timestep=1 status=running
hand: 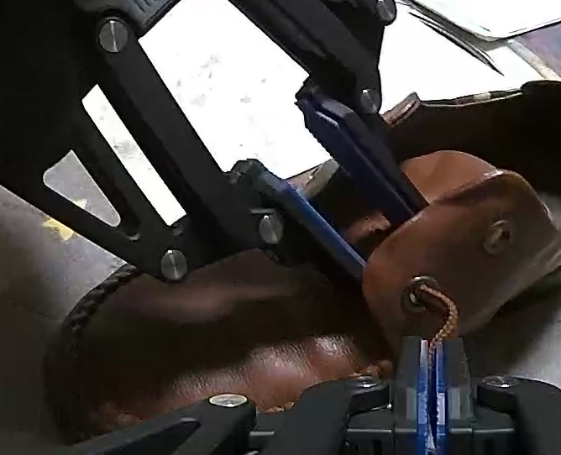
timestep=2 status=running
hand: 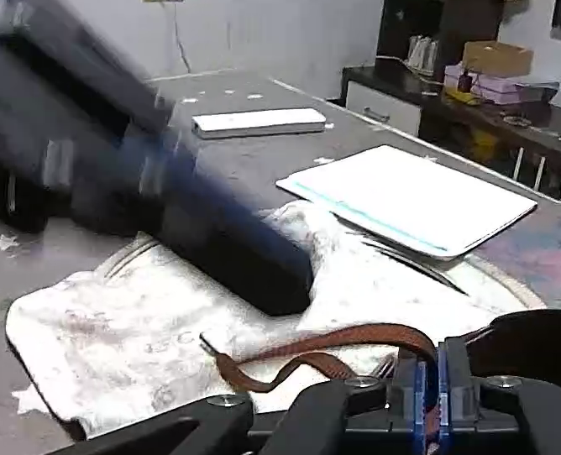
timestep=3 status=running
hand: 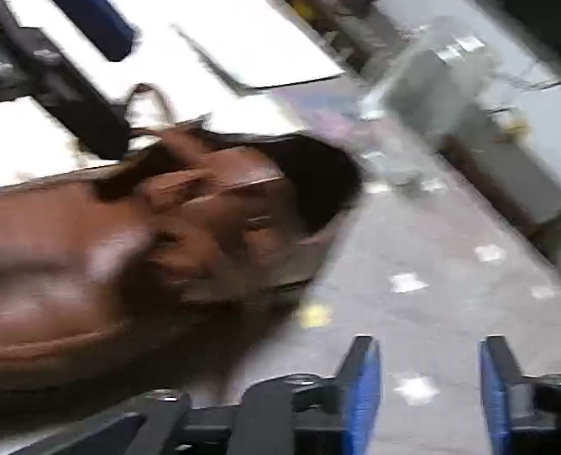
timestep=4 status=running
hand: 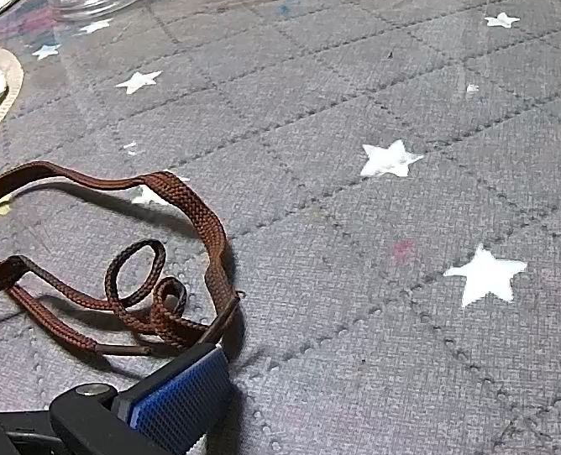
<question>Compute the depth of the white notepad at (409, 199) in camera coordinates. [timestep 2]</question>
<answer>Roughly 22.3 in</answer>
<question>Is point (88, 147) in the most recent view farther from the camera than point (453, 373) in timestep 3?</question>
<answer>No</answer>
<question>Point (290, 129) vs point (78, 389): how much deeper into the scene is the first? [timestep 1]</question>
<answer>Roughly 6.6 in</answer>
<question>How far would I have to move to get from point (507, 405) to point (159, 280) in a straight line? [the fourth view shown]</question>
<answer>Roughly 4.0 in</answer>
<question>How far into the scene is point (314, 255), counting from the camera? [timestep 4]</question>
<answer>Roughly 7.4 in</answer>
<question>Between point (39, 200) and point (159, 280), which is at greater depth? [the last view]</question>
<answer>Point (39, 200)</answer>
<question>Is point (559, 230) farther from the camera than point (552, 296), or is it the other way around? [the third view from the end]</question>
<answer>Point (559, 230)</answer>
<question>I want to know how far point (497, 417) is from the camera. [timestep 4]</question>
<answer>Roughly 5.3 in</answer>
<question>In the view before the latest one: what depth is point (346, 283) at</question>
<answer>Roughly 14.4 in</answer>
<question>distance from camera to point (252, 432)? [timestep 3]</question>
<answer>Roughly 3.2 in</answer>
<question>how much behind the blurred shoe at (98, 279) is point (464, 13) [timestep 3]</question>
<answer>Roughly 85.5 in</answer>
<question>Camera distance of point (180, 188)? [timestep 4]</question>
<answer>Roughly 8.0 in</answer>
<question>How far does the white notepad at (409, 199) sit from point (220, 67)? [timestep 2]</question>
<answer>Roughly 75.6 in</answer>
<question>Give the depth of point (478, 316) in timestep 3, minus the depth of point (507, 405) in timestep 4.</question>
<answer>11.0 in</answer>
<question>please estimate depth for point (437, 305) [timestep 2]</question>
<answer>Roughly 16.6 in</answer>
